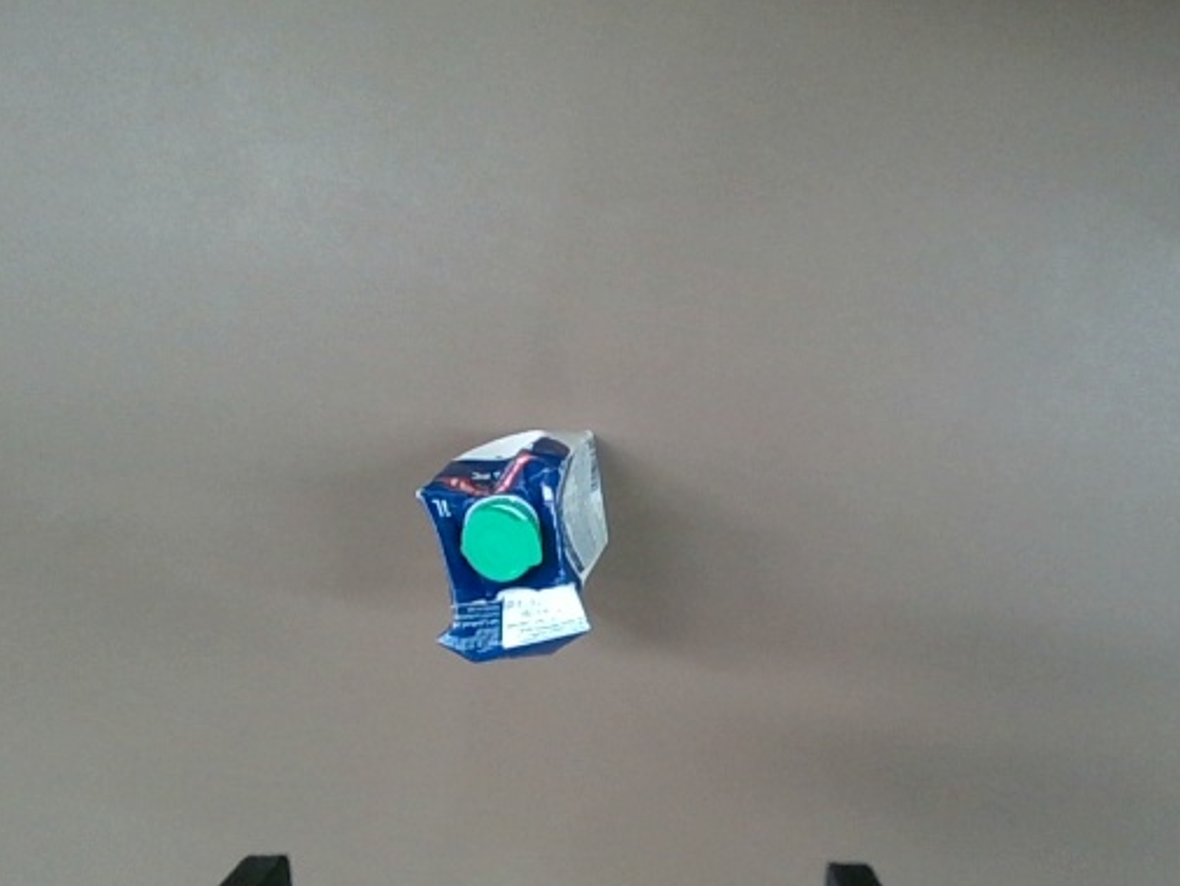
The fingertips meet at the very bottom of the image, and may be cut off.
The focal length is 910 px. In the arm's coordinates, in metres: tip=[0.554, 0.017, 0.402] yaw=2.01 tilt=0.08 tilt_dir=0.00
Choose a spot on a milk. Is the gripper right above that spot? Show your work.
Milk: pixel (512, 559)
Going straight down, the gripper lands at: (624, 534)
Gap right in the picture ≈ -0.040 m
Gap up in the picture ≈ 0.021 m, ignoring height (the point only appears below the landing spot because of the viewpoint)
Picture right, in the arm's axes = (cos(yaw), sin(yaw)) = (cos(2.01), sin(2.01)) = (-0.425, 0.905)
Picture up, in the arm's axes = (-sin(yaw), cos(yaw)) = (-0.905, -0.425)
Move = gap right × picture right + gap up × picture up = -0.040 × (-0.425, 0.905) + 0.021 × (-0.905, -0.425) = (-0.002, -0.045) m
Goal = tip + move = (0.554, 0.017) + (-0.002, -0.045) = (0.552, -0.028) m
Distance to move = √((-0.002)² + (-0.045)²) = 0.045 m
Lined up (within 0.02 m)? 0.045 ≥ 0.02, so no
